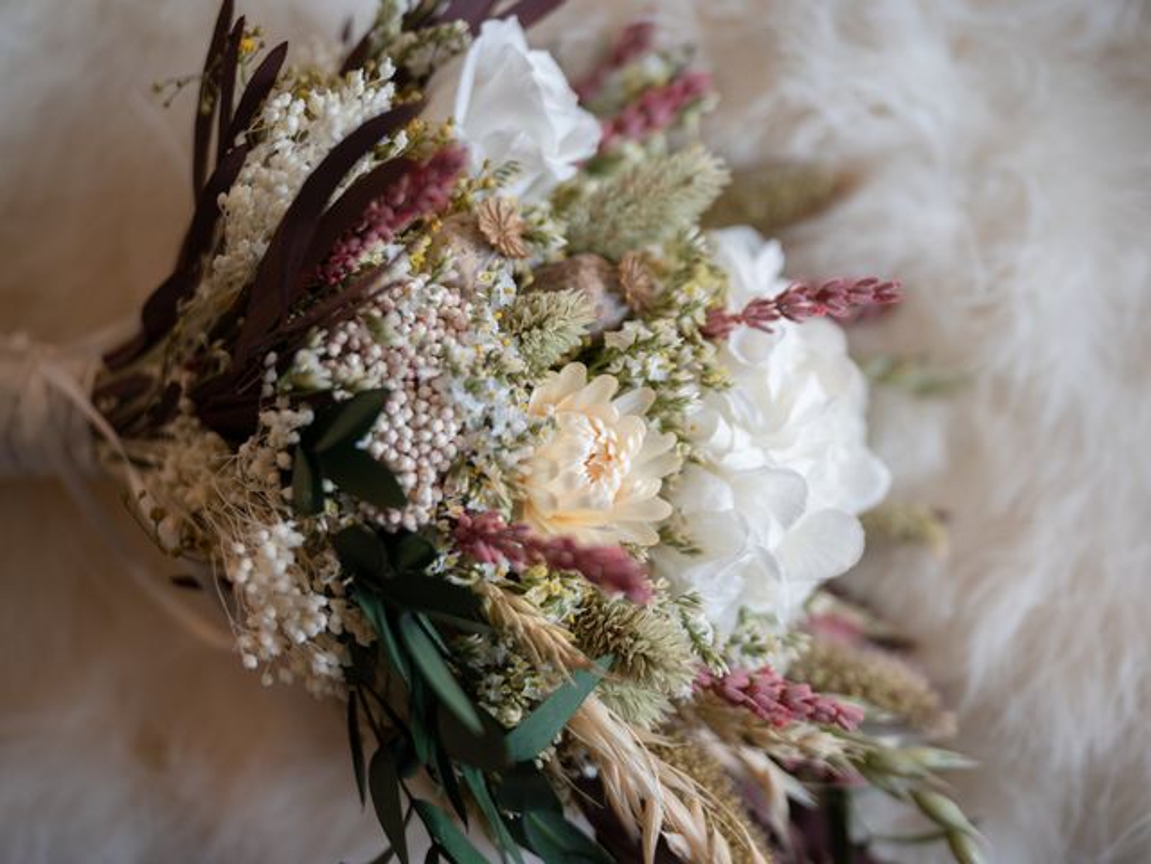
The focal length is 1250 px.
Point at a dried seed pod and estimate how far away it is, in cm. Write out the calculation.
Location: (588, 285)
Edges: (547, 265), (626, 315)
Span in the image = √((626 − 547)² + (315 − 265)²) = 93 px
True span ≈ 2.3 cm
Distance from the camera = focal length × true span ÷ span in the image = 1250 × 2.3 ÷ 93 = 30.9 cm
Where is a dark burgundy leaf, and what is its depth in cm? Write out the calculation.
Location: (304, 229)
Edges: (234, 360), (410, 103)
Span in the image = √((410 − 234)² + (360 − 103)²) = 311 px
True span ≈ 6.9 cm
Distance from the camera = focal length × true span ÷ span in the image = 1250 × 6.9 ÷ 311 = 27.7 cm
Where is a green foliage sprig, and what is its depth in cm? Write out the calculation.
Location: (646, 202)
Edges: (569, 240), (723, 166)
Span in the image = √((723 − 569)² + (240 − 166)²) = 171 px
True span ≈ 4.5 cm
Distance from the camera = focal length × true span ÷ span in the image = 1250 × 4.5 ÷ 171 = 32.9 cm
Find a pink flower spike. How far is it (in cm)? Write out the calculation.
Location: (551, 553)
Edges: (455, 528), (650, 582)
Span in the image = √((650 − 455)² + (582 − 528)²) = 202 px
True span ≈ 4.2 cm
Distance from the camera = focal length × true span ÷ span in the image = 1250 × 4.2 ÷ 202 = 26.0 cm
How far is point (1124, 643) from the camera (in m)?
0.407
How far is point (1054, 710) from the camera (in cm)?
41.0
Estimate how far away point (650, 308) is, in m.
0.317
